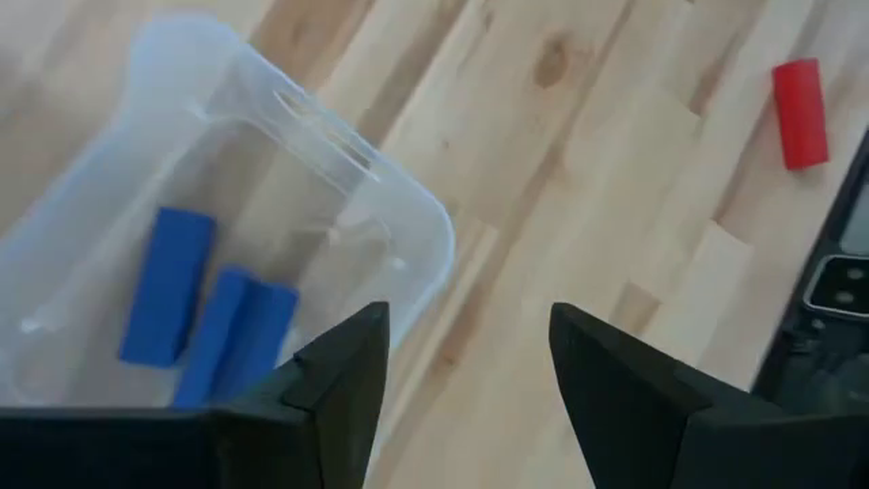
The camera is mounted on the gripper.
In the eye-in-hand camera, how far vertically is the red block seen at x=801, y=114 from the gripper's approach line? 39 mm up
can u tell if the red block seen at x=801, y=114 is left or right of gripper Right
How big is the gap between the gripper tips and the blue block seen at x=182, y=232? Approximately 166 mm
